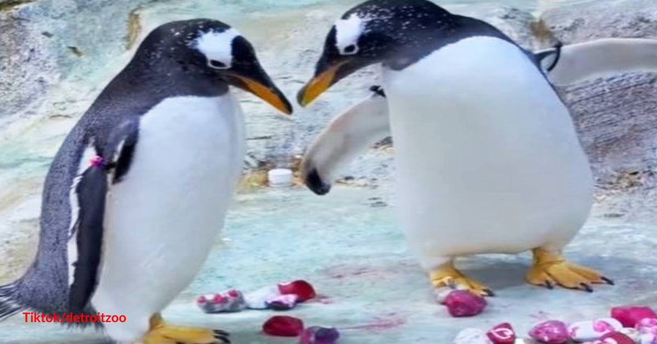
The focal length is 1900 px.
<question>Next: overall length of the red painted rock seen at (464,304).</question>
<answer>Approximately 0.05 m.</answer>
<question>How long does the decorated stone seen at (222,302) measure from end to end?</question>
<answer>Approximately 0.06 m.</answer>
